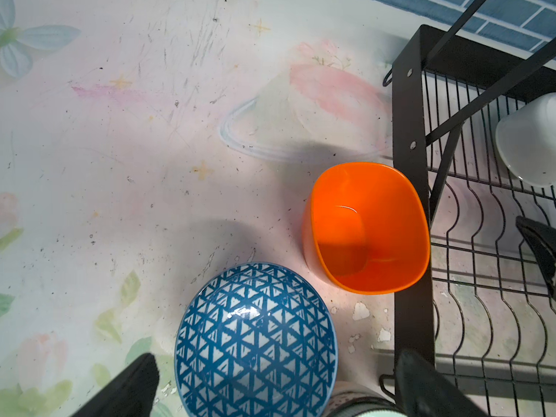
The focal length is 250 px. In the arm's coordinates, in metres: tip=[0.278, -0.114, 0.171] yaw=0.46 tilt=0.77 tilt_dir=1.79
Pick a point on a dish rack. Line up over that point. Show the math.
Dish rack: at (413, 145)
Spot straight below the gripper: (243, 318)
Error right in the picture ≈ 0.179 m
Error up in the picture ≈ 0.165 m
Picture right, in the arm's axes = (cos(yaw), sin(yaw)) = (cos(0.46), sin(0.46)) = (0.896, 0.444)
Picture up, in the arm's axes = (-sin(yaw), cos(yaw)) = (-0.444, 0.896)
Move = error right · picture right + error up · picture up = 0.179 · (0.896, 0.444) + 0.165 · (-0.444, 0.896) = (0.087, 0.227) m
Target = tip + move = (0.278, -0.114) + (0.087, 0.227) = (0.365, 0.113) m
Distance to move = √(0.087² + 0.227²) = 0.243 m
Lined up to begin with (within 0.02 m)? 0.243 ≥ 0.02, so no
